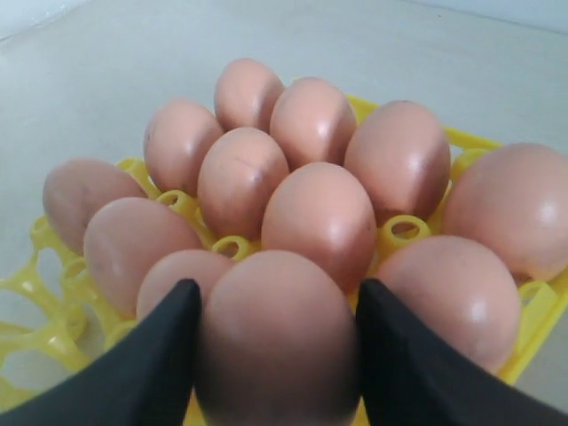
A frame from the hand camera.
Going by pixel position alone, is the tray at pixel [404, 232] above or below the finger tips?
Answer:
Above.
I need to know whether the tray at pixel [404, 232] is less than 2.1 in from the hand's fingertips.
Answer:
No.
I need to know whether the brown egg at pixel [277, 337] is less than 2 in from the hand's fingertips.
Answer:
Yes.
